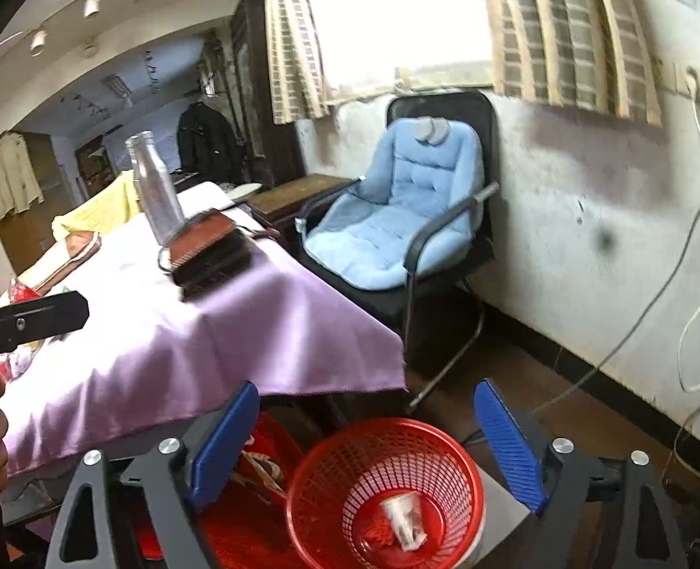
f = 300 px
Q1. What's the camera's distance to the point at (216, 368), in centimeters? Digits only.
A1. 24.7

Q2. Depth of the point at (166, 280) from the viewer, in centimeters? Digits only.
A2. 31.8

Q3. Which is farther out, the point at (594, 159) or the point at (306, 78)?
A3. point at (306, 78)

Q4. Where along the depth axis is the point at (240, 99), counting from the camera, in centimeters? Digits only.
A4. 196.5

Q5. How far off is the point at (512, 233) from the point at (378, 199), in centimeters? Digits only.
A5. 49.2

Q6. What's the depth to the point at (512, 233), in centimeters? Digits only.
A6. 85.2

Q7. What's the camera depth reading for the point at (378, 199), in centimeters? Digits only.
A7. 108.5

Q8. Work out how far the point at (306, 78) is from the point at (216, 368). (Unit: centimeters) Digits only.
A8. 144.3

